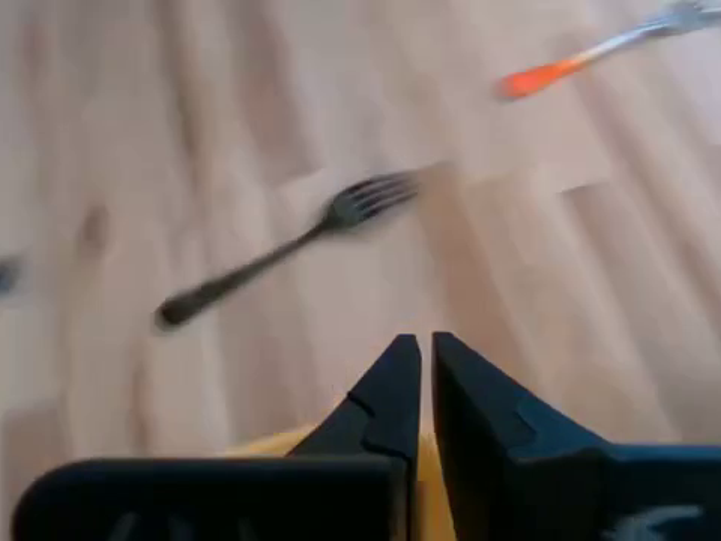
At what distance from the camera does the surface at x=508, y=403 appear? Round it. 0.07 m
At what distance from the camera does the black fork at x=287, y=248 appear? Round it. 0.30 m
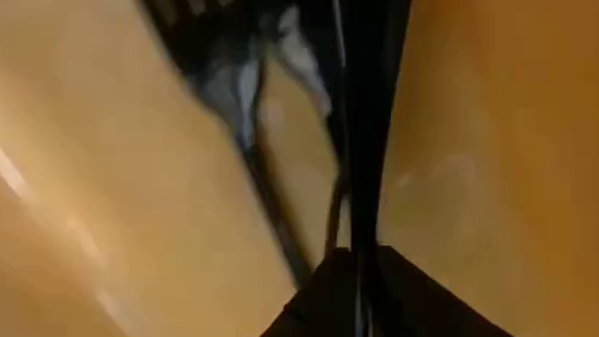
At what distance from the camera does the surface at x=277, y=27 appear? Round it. 0.13 m
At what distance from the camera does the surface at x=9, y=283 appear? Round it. 0.16 m
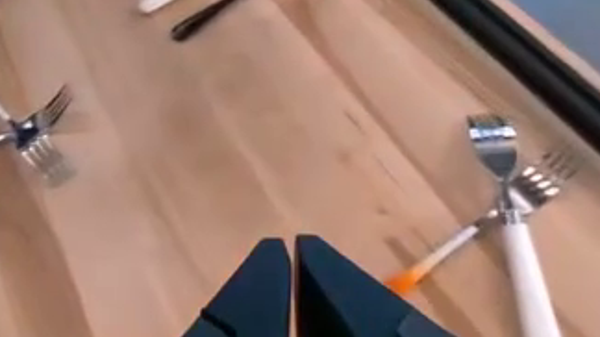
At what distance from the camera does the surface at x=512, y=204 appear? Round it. 0.37 m
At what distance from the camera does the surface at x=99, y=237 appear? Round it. 0.38 m
